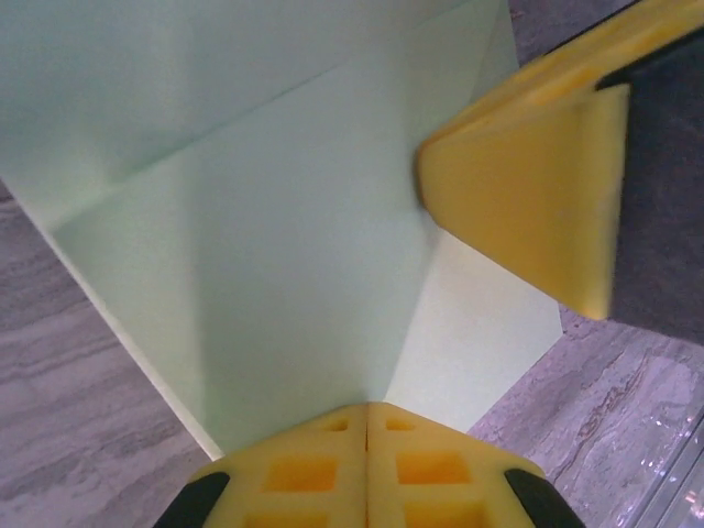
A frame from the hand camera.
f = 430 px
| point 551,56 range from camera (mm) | 84 |
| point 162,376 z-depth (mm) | 67 |
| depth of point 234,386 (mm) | 74 |
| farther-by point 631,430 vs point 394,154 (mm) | 102 |
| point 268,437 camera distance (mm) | 77 |
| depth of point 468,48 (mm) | 90 |
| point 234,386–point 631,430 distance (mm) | 187 |
